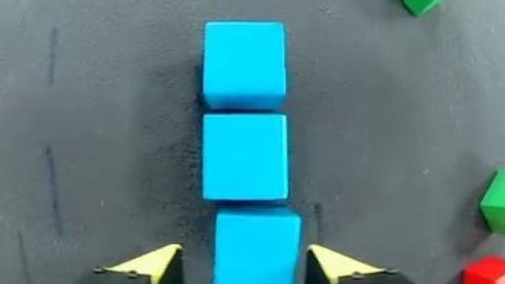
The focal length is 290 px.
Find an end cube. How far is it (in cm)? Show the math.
Pixel: (257, 250)
Edges: (214, 251), (301, 251)
Span in pixels = 301 - 214 = 87 px
Real span: about 3.0 cm
Depth = focal length * real span / span in pixels = 290 * 3.0 / 87 = 10.0 cm
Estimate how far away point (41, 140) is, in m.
0.128
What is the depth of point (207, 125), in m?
0.101
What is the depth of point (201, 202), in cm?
12.7
